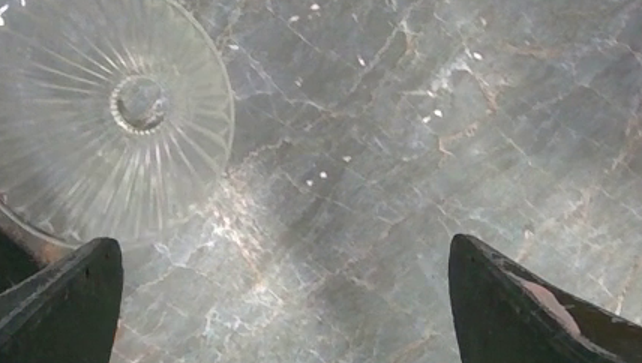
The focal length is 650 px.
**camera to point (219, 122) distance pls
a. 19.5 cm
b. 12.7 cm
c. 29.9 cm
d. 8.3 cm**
c. 29.9 cm

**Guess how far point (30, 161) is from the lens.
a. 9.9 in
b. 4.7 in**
a. 9.9 in

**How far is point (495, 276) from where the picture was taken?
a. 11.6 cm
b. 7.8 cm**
a. 11.6 cm

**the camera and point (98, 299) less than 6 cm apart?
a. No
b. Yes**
a. No

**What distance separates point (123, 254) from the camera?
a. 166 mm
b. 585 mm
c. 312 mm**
c. 312 mm

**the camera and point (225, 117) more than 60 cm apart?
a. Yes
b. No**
b. No

